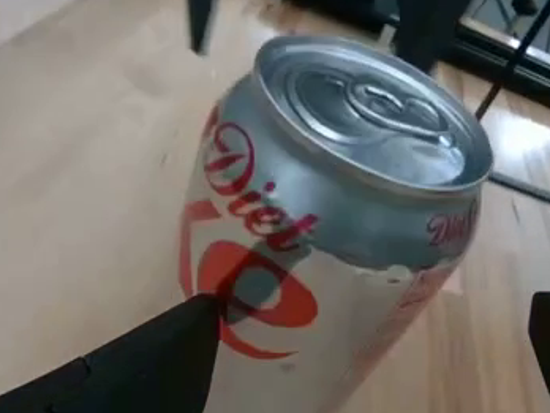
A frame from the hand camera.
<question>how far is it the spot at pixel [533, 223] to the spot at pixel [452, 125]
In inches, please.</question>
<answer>~10.0 inches</answer>
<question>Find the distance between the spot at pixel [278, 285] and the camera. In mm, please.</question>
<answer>It's 106 millimeters away.</answer>
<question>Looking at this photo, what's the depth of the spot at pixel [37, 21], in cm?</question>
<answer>Somewhere near 32.2 centimeters.</answer>
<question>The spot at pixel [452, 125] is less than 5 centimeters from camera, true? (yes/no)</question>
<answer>No</answer>
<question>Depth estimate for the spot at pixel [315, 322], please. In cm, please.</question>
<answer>It's about 10.9 centimeters away.</answer>
